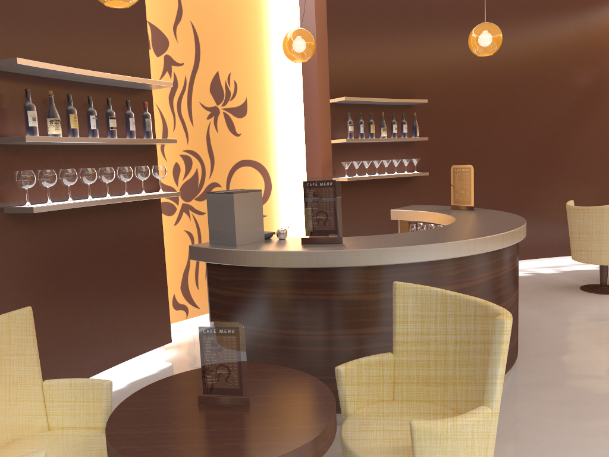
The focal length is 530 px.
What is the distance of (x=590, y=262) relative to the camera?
5808 millimetres

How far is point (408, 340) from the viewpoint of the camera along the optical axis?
2514 millimetres

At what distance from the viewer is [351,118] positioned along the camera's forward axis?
19.9 ft

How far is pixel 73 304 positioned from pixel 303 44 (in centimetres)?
281

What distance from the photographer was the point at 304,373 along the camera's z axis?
92.2 inches

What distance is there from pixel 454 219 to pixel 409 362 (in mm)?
2052

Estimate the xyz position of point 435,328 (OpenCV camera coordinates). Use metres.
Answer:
(0.61, 0.47, 2.46)

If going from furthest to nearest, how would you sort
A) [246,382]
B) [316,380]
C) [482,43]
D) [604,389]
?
[482,43] → [604,389] → [316,380] → [246,382]

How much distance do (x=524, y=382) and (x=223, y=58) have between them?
14.1 feet

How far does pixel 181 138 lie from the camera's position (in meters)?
5.43

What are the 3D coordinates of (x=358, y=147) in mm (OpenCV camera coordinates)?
(629, -948, 6162)

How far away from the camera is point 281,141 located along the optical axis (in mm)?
6399

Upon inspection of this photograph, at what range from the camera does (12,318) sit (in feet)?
7.62

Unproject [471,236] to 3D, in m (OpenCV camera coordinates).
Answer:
(1.04, 0.05, 3.29)

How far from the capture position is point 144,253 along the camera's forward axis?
431 centimetres

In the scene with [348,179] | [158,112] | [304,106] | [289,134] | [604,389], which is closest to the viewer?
[604,389]

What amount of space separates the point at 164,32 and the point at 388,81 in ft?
8.68

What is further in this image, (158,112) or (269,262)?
(158,112)

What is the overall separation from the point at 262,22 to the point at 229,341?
4.94 meters

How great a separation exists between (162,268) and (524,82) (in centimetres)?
542

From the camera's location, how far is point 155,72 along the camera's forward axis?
5177mm

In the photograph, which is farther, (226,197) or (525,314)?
(525,314)

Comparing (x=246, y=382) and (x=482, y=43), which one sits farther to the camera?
(x=482, y=43)
